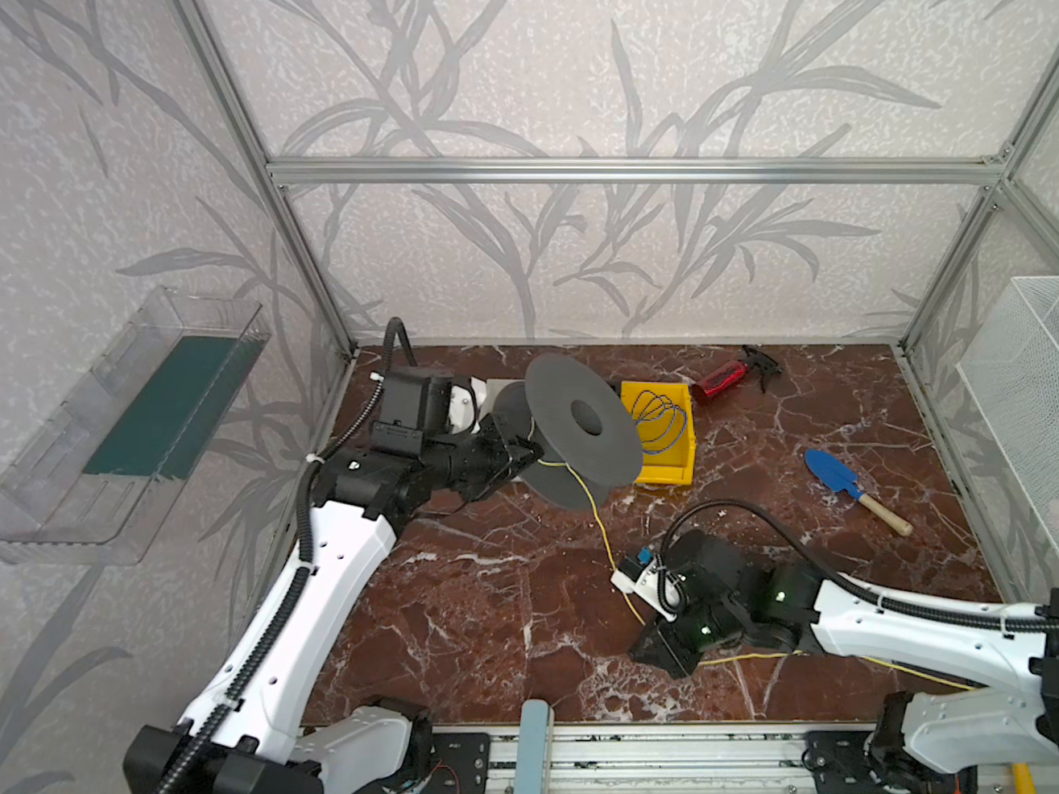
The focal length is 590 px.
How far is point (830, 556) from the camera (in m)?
0.941
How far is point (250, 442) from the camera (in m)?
0.966
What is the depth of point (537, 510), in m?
0.993
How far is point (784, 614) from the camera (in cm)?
57.4
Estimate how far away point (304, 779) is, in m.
0.421
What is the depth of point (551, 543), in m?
0.952
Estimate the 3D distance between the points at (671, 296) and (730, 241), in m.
0.163
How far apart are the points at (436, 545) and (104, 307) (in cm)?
53.2
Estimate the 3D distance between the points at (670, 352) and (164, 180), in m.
0.868
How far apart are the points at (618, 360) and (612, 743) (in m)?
0.685
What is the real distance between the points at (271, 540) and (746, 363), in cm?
91.3
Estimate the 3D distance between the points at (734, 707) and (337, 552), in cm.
59.0
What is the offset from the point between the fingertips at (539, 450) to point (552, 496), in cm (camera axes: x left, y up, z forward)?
-1.9, -5.3, -2.7
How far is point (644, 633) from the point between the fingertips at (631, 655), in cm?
6.3
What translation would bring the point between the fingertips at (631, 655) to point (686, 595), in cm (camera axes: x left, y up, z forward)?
-6.8, 8.2, -1.8
